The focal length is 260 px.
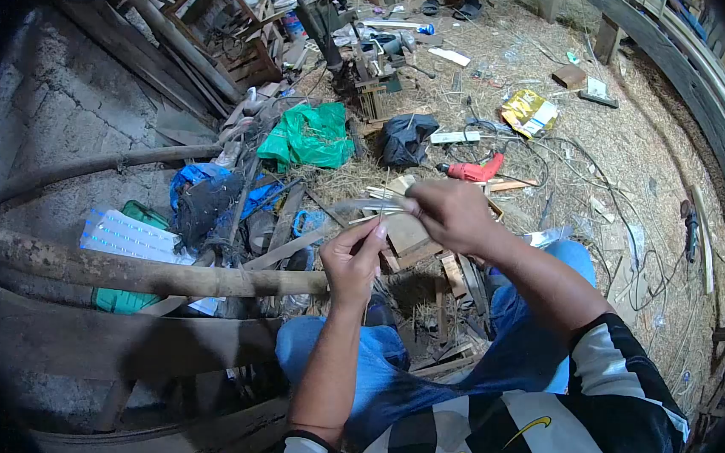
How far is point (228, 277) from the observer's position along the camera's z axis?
62.1cm

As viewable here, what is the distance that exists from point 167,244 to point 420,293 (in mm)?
960

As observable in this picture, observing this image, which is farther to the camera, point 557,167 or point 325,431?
point 557,167

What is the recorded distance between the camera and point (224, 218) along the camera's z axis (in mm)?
844

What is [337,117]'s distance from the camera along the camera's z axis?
100.5cm

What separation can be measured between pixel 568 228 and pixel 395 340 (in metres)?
0.743

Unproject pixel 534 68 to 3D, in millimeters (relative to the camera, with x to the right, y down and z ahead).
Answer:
(904, -838, 975)

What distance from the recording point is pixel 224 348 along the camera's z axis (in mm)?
729

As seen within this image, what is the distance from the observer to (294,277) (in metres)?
0.797

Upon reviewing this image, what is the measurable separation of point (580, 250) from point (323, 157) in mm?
850

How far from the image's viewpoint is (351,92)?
1.028 meters

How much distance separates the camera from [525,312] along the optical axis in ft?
1.285

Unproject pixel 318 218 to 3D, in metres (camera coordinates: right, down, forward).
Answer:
(-0.167, -0.029, 0.979)

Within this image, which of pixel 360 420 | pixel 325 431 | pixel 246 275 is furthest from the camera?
pixel 246 275

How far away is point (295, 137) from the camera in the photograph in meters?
0.931

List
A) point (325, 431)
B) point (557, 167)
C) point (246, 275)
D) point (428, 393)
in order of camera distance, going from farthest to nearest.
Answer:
point (557, 167) > point (246, 275) > point (428, 393) > point (325, 431)

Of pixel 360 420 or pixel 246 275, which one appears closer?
pixel 360 420

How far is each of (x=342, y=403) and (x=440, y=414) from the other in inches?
6.25

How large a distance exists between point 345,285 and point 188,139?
1.369 metres

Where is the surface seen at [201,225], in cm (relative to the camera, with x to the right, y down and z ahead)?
(-57.6, 0.0, 80.9)

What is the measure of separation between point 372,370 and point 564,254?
0.405 m

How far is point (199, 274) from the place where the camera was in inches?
21.72

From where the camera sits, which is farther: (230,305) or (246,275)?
(230,305)
